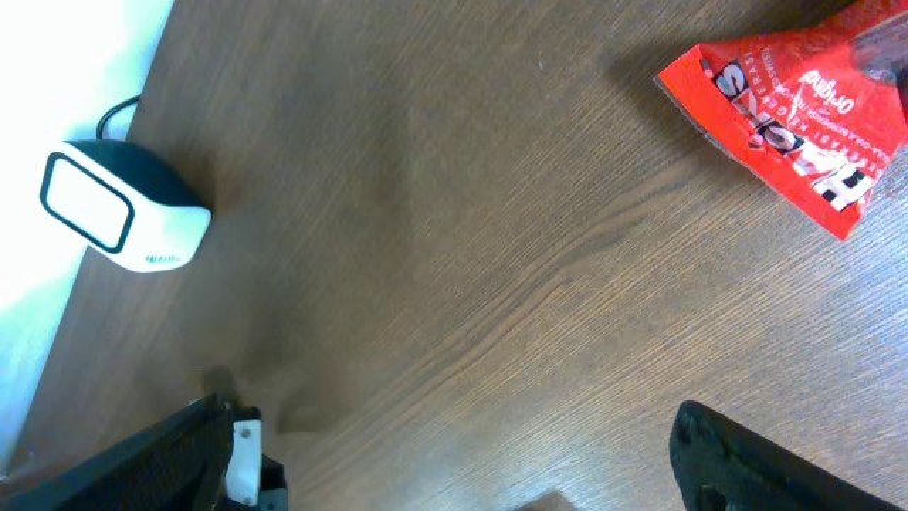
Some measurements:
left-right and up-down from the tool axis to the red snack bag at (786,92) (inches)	right 6.0 and up 2.0
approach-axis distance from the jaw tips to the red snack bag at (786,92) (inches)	5.9
